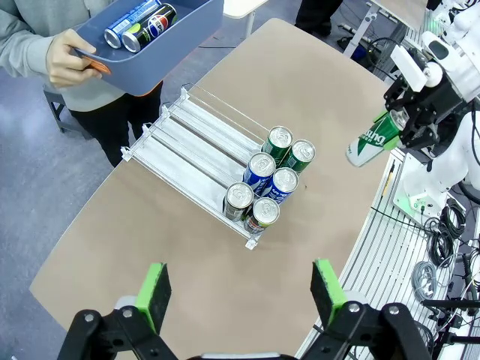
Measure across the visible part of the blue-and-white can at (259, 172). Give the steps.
Actual span ≈ 4.8 cm
Edges: (247, 165), (269, 178)
Span in the image = √((269 - 247)² + (178 - 165)²) = 26 px
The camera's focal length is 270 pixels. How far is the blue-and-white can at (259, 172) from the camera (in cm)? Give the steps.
Depth = focal length · actual span / span in the image = 270 · 4.8 / 26 = 49.8 cm
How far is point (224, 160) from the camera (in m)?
0.65
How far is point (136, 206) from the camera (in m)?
0.59
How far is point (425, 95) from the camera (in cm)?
33.2
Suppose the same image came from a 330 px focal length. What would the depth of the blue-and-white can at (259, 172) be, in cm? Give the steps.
Depth = focal length · actual span / span in the image = 330 · 4.8 / 26 = 60.9 cm
